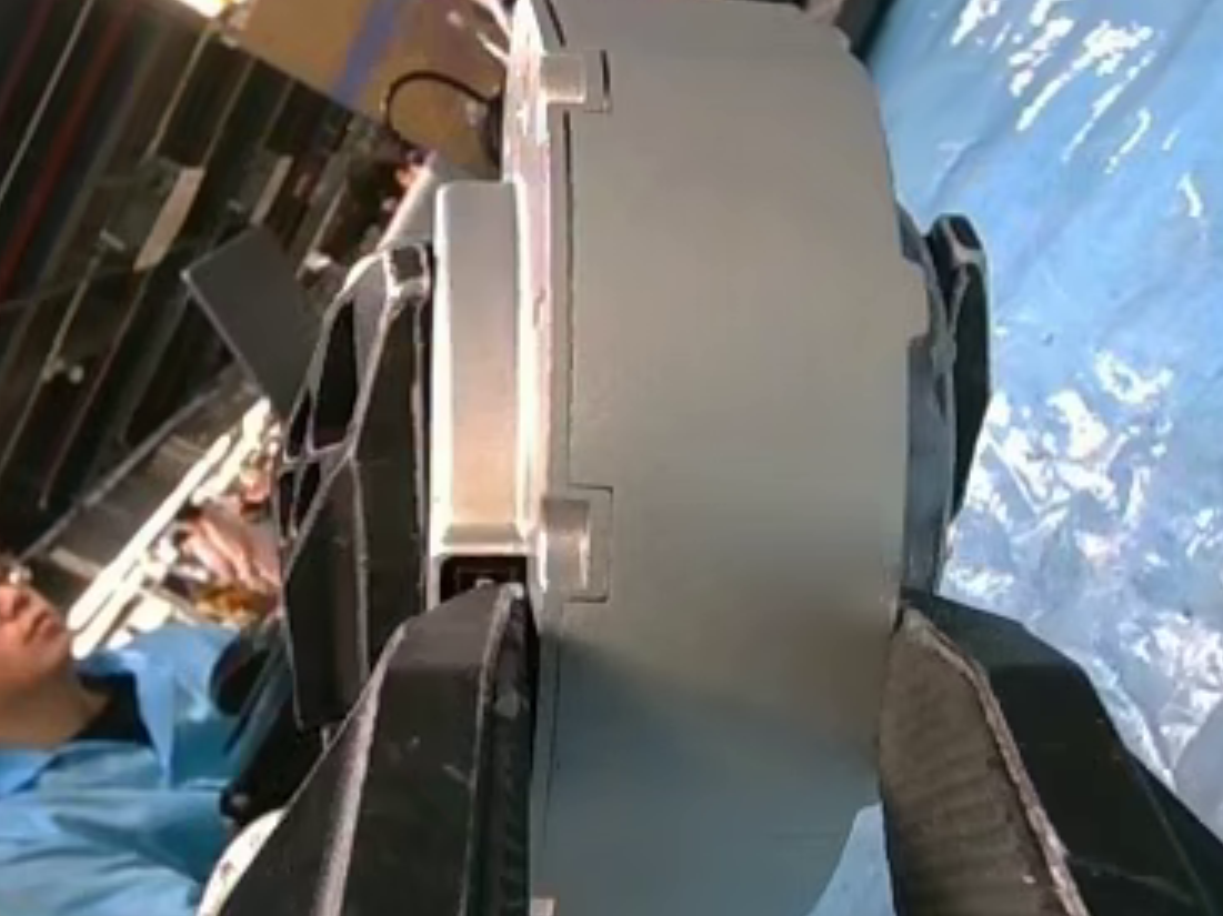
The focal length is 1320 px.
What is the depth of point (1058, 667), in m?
0.080
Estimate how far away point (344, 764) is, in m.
0.074
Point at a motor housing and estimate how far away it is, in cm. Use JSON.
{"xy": [714, 404], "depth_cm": 8.9}
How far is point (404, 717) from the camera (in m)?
0.075
